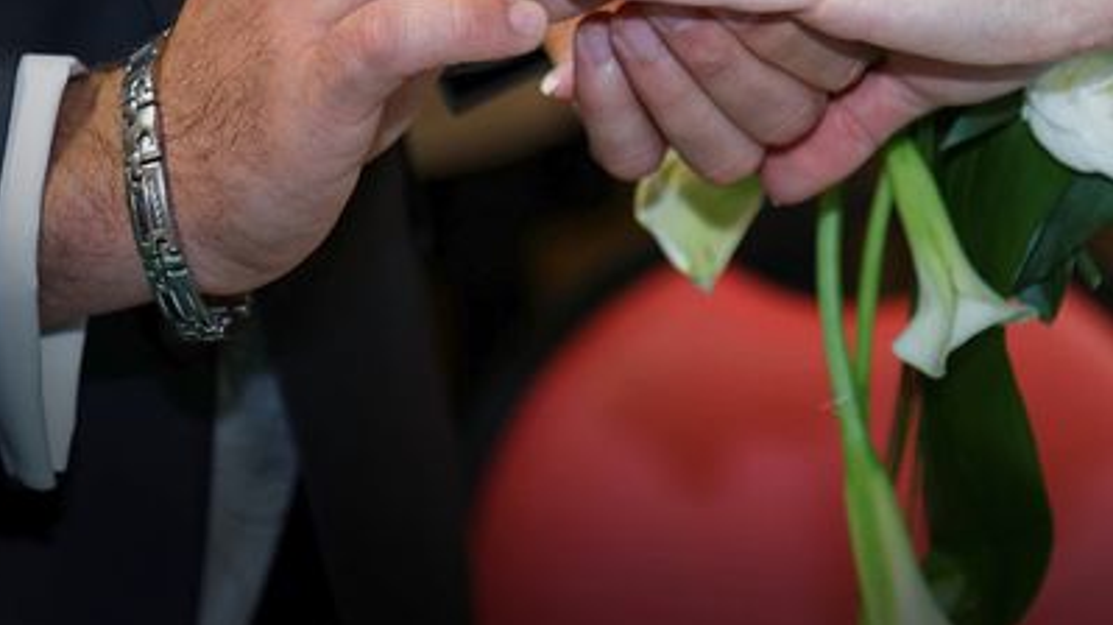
How far does the camera sit from the white shirt cuff in cm? -> 59.7
Which lies at a shorter distance from the camera: the spot at pixel (556, 400) or the spot at pixel (34, 216)? -> spot at pixel (34, 216)
Say the depth of the silver bracelet at (160, 210). Use cm. -> 59.8
What is the depth value of the spot at pixel (71, 143) in cm? -> 60.8
Where along the depth axis is the spot at pixel (249, 140), counting from the camera in cm? -> 58.3
Kindly provide the distance between the white shirt cuff at (12, 291) and the silver bracelet at (160, 210). Use cm. -> 3.9
how far between the spot at pixel (71, 143) and the spot at pixel (556, 400)
Use cm. -> 25.1
